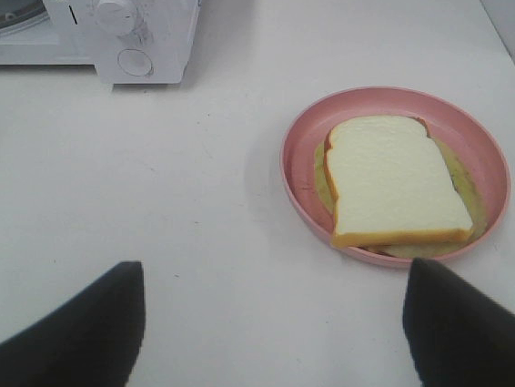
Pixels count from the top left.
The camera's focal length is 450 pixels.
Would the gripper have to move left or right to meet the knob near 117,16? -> left
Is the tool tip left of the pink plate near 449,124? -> Yes.
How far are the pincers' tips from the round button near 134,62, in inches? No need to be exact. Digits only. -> 17
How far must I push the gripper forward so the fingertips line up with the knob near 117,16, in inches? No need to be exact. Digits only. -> 14
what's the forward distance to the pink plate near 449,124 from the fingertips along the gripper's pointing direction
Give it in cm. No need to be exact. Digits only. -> 35
